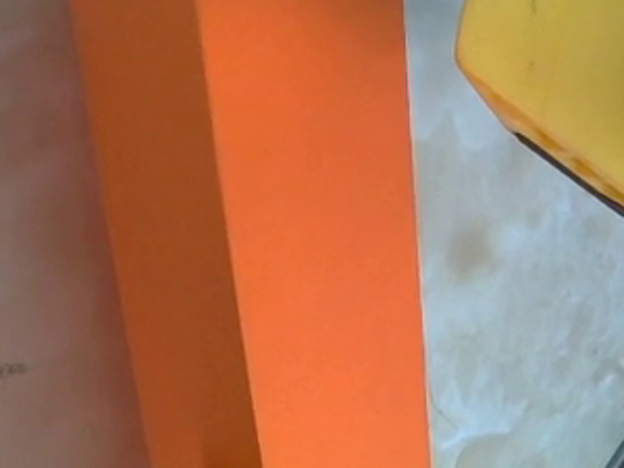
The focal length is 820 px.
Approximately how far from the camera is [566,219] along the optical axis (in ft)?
1.010

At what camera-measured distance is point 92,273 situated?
0.160 m

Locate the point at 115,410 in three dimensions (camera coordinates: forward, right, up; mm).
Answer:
(168, -38, -35)

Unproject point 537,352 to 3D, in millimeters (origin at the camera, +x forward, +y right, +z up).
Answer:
(302, 85, -45)

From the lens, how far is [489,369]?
0.277 m

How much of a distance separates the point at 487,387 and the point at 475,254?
4.9cm

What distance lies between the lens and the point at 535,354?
0.986ft

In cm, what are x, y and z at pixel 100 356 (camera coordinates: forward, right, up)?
(16.4, -4.0, -2.3)

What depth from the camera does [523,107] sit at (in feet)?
0.447

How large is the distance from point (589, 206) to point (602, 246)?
0.96 inches

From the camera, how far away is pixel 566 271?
1.028 ft

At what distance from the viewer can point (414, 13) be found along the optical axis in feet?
0.728

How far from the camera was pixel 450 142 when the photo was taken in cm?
24.3

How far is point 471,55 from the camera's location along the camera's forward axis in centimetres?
13.3
